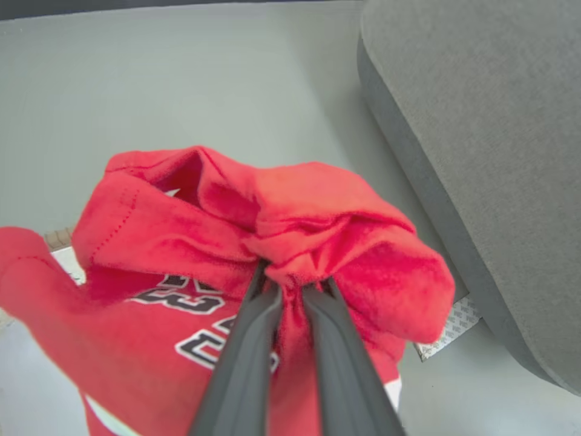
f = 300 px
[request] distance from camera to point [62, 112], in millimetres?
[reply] It's roughly 378 mm from the lens.
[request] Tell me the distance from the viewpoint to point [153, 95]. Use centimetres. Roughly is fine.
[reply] Its depth is about 42 cm.
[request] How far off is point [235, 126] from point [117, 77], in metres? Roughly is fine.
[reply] Straight line: 0.18 m.
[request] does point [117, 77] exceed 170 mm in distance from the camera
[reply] Yep
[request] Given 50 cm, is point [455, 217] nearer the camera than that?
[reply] Yep
